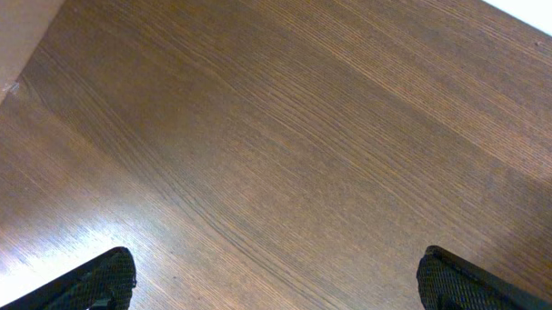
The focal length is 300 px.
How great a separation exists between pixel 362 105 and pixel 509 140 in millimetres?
173

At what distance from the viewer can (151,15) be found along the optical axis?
1.366ft

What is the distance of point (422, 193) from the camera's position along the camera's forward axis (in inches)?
13.56

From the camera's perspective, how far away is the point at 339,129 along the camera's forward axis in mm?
365

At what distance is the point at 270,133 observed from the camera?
378 millimetres

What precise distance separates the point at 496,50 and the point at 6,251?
0.706 m

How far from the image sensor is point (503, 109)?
336 mm

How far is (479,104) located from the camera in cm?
34.0

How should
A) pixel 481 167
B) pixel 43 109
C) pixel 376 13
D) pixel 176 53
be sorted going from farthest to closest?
pixel 43 109, pixel 176 53, pixel 376 13, pixel 481 167

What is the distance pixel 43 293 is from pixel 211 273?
338mm

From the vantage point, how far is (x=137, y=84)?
16.23 inches

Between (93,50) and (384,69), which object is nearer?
(384,69)

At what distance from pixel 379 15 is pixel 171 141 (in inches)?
12.34

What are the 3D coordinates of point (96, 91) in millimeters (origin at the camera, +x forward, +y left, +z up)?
(422, 254, 90)

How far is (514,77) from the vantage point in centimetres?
33.6

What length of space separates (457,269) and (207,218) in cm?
34.1

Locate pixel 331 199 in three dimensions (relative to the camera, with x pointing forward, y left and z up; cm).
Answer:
(36.1, -6.8, -5.5)

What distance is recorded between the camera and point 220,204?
1.254ft

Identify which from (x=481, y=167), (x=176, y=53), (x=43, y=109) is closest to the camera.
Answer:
(x=481, y=167)

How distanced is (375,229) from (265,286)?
0.153 meters

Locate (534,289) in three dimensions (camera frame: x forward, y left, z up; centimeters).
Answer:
(31.9, -28.8, -15.0)

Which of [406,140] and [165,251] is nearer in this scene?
[406,140]

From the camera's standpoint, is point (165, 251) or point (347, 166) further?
point (165, 251)
